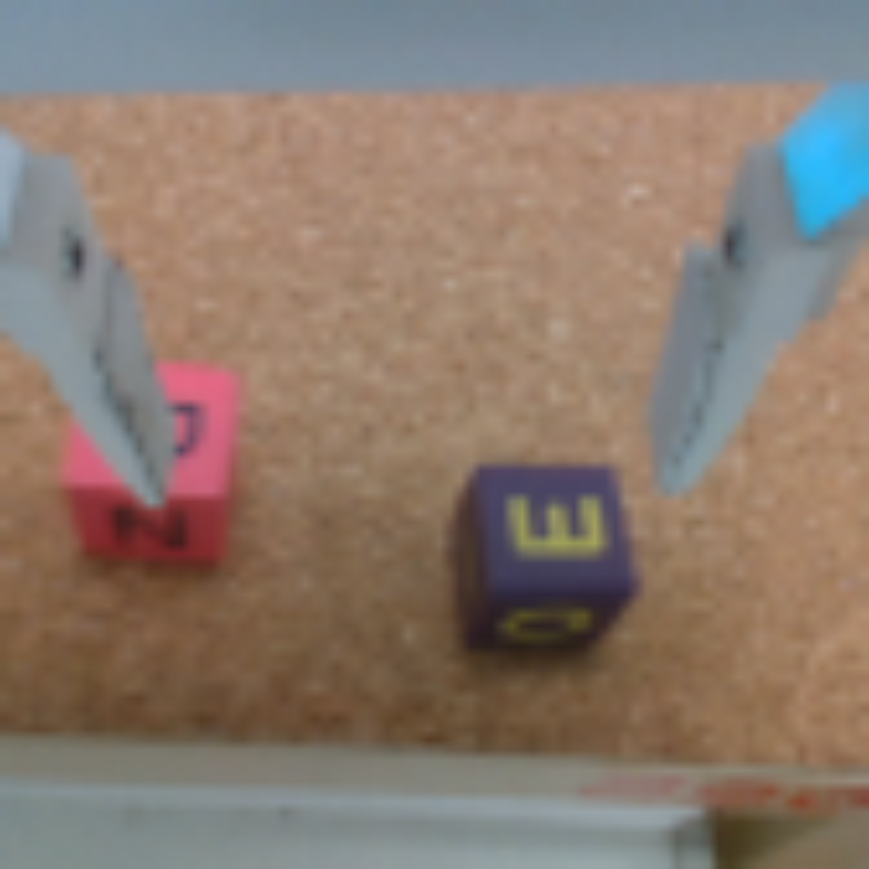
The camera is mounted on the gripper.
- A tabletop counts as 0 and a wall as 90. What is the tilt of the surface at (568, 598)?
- Approx. 83°.
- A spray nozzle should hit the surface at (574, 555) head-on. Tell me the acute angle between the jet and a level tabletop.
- Approx. 89°.
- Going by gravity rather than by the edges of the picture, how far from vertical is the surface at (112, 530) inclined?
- Approx. 3°.
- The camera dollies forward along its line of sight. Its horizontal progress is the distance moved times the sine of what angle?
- Approx. 31°.
